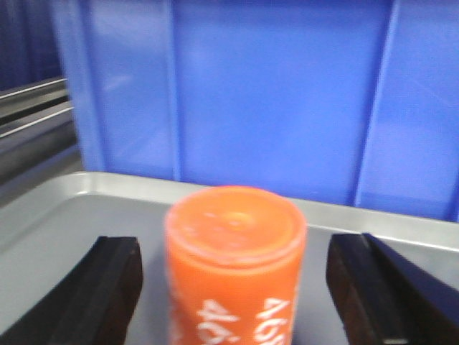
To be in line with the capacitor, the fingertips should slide 0.1 cm to the right.
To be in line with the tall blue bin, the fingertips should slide 3.1 cm to the right.
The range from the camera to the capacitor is 10.2 cm.
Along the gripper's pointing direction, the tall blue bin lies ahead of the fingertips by 14.0 cm.
